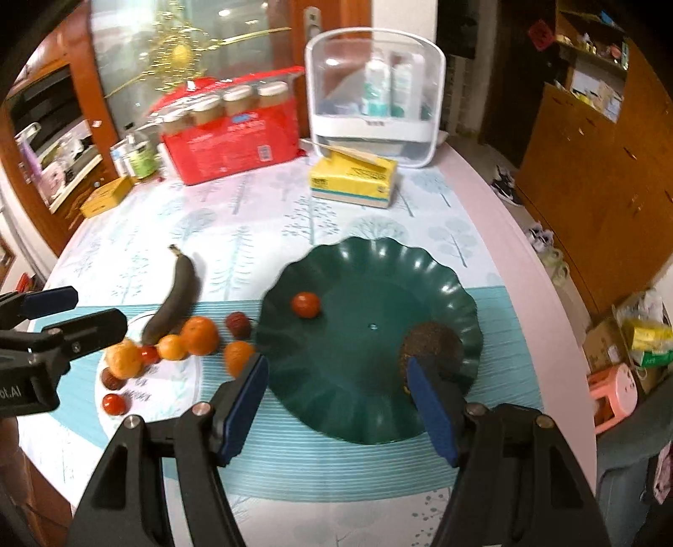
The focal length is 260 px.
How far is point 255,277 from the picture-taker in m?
0.327

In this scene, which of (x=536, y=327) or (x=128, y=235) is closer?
(x=536, y=327)

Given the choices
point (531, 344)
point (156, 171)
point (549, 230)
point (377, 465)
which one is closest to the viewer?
point (377, 465)

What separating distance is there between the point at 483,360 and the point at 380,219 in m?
0.253

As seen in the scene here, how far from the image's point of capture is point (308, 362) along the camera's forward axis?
0.832 feet

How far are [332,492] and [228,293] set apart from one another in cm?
26.1

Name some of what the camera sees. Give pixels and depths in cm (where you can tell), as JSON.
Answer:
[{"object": "small red tomato", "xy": [306, 305], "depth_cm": 27.0}, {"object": "dark avocado", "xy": [433, 343], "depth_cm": 20.4}, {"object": "dark green scalloped plate", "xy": [370, 370], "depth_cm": 24.6}, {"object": "white clear-lidded container", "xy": [374, 97]}]

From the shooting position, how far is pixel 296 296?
276 mm

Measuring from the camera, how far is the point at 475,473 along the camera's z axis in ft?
0.150

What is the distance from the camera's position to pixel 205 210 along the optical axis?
1.394 feet

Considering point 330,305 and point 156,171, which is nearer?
point 330,305

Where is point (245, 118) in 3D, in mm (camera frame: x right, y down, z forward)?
(-175, -327, 390)

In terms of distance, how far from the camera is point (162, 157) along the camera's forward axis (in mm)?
479

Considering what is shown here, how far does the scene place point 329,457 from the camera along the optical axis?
0.203m

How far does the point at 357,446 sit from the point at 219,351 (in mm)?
181

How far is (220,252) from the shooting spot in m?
0.357

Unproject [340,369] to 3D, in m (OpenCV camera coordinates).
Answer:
(0.003, 0.080, 0.249)

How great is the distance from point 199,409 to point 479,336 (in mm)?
257
